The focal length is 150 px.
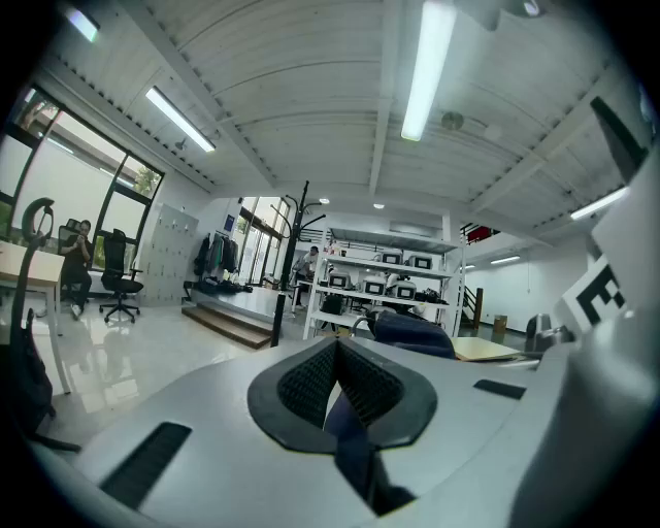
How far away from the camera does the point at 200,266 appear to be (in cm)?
309.9

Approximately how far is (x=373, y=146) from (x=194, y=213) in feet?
12.860

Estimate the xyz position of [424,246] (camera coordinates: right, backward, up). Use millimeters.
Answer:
(1336, -2058, 224)

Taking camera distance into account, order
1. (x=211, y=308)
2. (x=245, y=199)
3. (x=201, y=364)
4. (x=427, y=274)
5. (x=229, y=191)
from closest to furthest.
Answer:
(x=201, y=364)
(x=427, y=274)
(x=211, y=308)
(x=229, y=191)
(x=245, y=199)

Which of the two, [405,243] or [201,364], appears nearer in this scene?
[201,364]

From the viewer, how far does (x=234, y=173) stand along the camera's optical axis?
2.635 metres

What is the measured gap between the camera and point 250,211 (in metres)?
4.919

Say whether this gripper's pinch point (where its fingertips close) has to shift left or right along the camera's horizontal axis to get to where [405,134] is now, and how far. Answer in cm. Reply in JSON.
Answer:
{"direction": "right", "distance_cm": 67.3}

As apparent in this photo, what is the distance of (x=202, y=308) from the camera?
2.392m

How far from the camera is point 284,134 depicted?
1663 millimetres

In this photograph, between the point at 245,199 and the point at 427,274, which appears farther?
the point at 245,199

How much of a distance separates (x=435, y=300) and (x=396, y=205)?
1.707 metres

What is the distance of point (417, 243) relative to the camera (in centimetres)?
198.8

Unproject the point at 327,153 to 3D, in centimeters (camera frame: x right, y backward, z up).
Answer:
(-6.8, -194.4, 155.6)

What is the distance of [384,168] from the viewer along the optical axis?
205.0 cm

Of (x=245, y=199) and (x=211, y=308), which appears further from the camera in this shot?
(x=245, y=199)

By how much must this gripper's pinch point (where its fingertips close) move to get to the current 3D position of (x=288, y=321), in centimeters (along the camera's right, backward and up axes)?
(-76.9, -243.3, -96.9)

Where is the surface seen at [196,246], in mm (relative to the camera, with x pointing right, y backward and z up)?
(-3277, -3048, 372)

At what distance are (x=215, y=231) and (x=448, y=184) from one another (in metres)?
5.041

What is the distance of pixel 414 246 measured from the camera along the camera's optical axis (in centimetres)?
214.7

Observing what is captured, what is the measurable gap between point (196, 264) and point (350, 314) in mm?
3713

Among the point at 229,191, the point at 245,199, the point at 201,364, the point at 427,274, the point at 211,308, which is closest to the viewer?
the point at 201,364

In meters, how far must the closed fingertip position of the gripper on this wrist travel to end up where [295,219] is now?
0.986

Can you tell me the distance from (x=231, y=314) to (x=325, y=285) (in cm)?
187.1

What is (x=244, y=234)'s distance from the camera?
16.273 ft

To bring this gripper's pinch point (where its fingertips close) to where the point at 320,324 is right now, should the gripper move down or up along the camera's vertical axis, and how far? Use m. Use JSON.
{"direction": "down", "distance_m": 0.933}

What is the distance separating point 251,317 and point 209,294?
142.6cm
